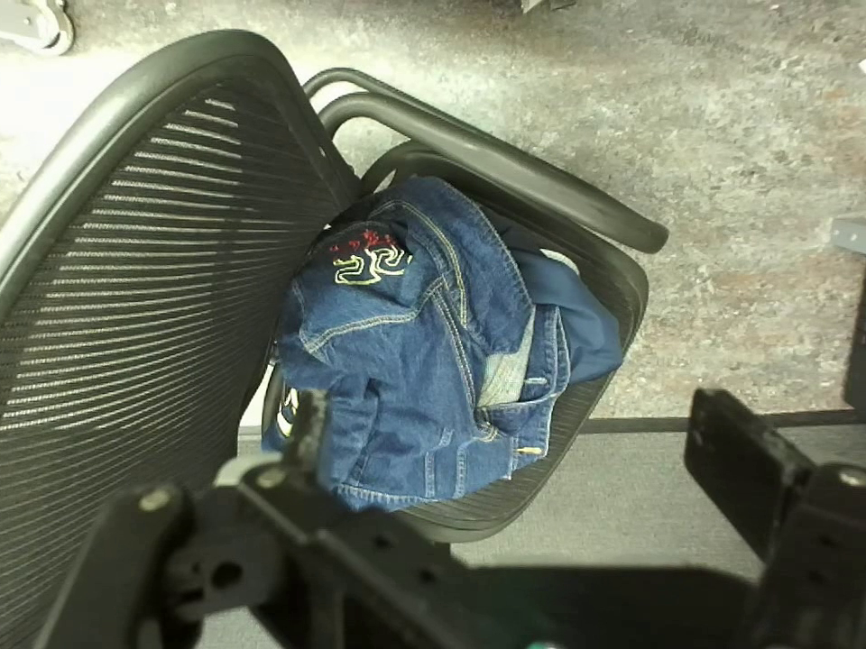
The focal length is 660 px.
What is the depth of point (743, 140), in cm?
120.9
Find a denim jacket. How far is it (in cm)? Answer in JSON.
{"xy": [418, 332], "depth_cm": 68.8}
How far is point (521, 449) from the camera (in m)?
0.855
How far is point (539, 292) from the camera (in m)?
0.735
